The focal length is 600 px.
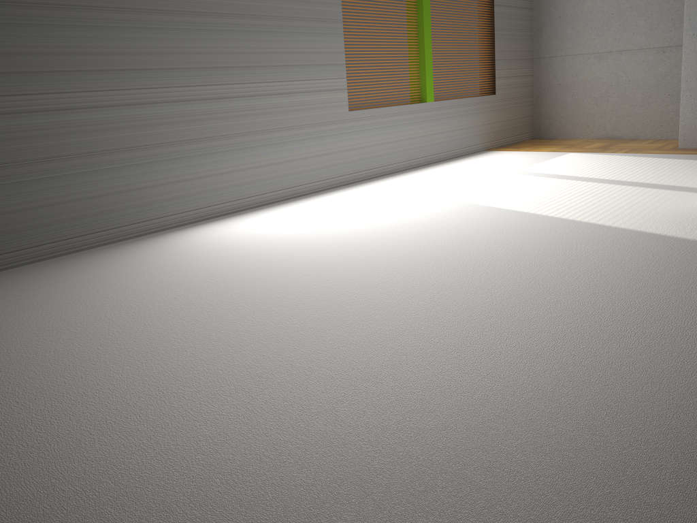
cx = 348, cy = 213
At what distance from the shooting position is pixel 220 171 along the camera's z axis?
14.6 ft

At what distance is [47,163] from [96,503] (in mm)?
2654

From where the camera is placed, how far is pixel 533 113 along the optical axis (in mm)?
8357

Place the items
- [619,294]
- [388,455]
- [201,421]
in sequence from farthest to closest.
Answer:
[619,294], [201,421], [388,455]

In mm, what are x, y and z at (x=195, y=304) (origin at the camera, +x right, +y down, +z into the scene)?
(-666, 398, 2622)

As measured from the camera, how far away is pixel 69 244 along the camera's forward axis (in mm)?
3668

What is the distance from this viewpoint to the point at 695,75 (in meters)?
6.16

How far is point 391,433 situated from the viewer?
155 centimetres

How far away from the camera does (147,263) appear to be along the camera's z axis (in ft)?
11.0

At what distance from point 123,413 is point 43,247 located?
217 cm

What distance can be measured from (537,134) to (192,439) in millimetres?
7640

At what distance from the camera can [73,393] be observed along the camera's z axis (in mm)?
1890

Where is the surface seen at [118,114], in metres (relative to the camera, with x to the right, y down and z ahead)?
(-1.47, -0.63, 3.83)

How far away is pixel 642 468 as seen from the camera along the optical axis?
1.35 metres

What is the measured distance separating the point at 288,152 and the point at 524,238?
2287 mm

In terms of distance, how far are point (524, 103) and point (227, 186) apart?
5.04 meters

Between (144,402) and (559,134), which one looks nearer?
(144,402)

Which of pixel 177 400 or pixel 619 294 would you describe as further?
pixel 619 294

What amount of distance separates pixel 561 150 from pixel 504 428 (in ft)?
19.6

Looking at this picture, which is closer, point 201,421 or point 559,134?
point 201,421

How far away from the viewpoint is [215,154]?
442cm

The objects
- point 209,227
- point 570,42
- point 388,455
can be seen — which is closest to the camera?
point 388,455

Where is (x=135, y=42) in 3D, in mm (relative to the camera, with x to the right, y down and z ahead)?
(-1374, -1099, 3873)
